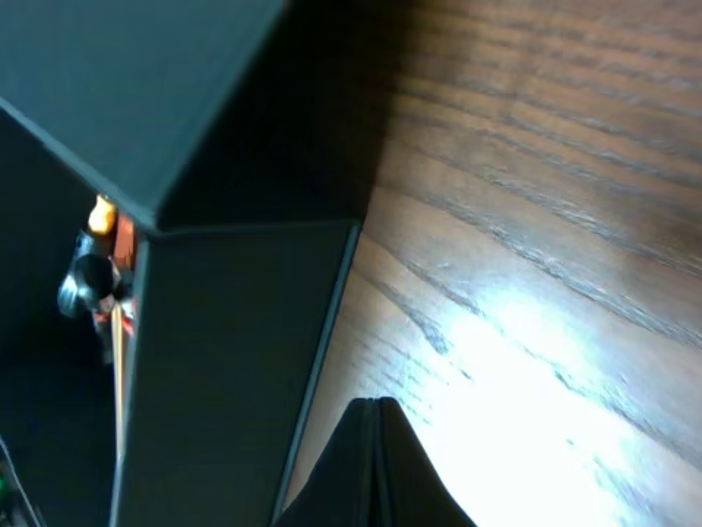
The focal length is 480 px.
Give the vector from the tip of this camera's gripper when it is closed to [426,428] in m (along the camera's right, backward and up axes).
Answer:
(0.023, -0.075, -0.025)

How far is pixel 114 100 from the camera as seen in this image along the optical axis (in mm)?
137

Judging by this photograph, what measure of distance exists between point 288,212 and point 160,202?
0.049 m

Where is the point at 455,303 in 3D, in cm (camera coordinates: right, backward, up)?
(3.5, -15.6, -1.3)

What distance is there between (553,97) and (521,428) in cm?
9.9

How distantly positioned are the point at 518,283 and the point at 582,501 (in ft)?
0.217

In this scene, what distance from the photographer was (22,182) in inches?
10.40

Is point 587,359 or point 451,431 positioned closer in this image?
point 587,359

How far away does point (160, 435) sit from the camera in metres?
0.149

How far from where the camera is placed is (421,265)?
163 millimetres

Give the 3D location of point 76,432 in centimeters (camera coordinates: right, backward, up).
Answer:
(-15.9, -28.1, -9.8)

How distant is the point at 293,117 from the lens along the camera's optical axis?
0.196 metres

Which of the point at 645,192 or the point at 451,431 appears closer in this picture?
the point at 645,192

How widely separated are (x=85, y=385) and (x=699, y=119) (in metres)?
0.346

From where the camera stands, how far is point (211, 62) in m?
0.119

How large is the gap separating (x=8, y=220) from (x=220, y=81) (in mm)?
221

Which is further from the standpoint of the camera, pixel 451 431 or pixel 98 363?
pixel 98 363

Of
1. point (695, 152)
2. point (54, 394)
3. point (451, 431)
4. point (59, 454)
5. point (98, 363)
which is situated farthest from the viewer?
point (98, 363)

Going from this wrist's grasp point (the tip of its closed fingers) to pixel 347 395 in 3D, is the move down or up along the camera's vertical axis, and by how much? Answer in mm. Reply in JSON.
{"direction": "down", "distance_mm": 20}

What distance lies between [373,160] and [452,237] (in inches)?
1.66

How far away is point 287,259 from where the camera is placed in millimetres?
158

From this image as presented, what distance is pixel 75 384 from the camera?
0.313 meters

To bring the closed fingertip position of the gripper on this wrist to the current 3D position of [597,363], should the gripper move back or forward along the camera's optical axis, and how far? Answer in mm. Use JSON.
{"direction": "forward", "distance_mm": 33}

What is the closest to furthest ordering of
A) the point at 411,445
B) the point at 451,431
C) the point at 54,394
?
1. the point at 411,445
2. the point at 451,431
3. the point at 54,394

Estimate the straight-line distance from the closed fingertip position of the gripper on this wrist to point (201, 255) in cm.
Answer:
6.8

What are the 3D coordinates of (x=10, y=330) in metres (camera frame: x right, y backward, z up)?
(-0.209, -0.300, -0.041)

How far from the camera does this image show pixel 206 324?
14.3 cm
